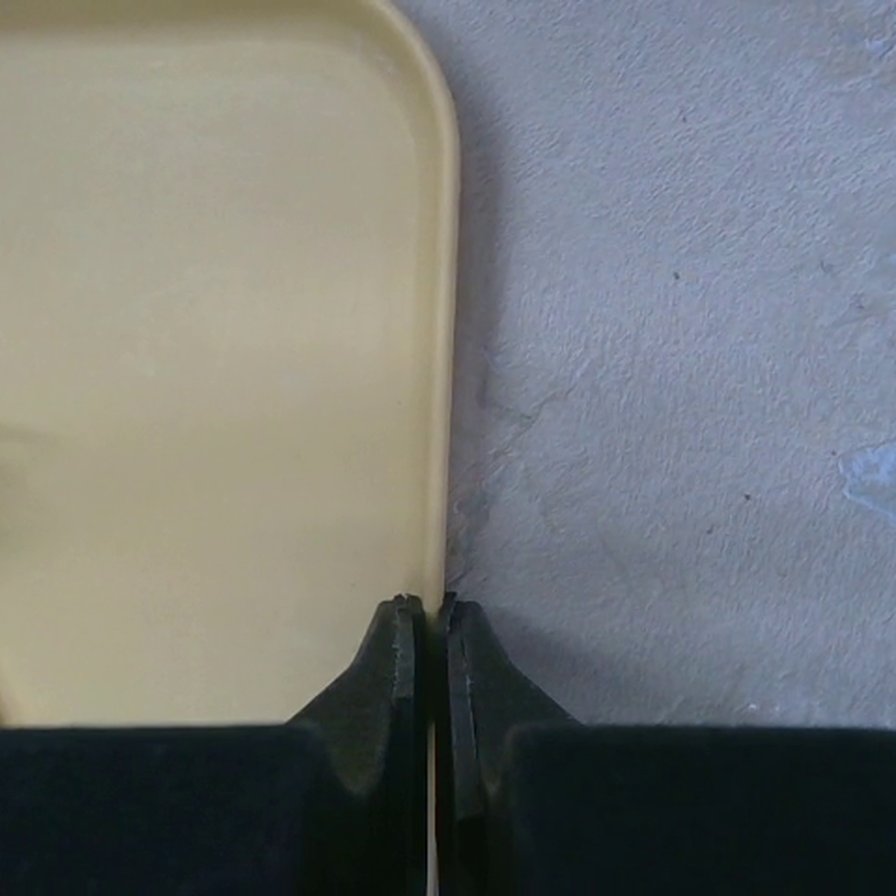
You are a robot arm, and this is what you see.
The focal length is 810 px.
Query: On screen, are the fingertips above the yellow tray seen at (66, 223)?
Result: No.
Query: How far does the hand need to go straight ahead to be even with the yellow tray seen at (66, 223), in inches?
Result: 2.4 in.
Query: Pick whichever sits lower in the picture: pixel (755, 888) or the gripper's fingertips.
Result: Pixel (755, 888).
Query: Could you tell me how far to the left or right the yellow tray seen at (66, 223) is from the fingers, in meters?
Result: 0.073 m left.
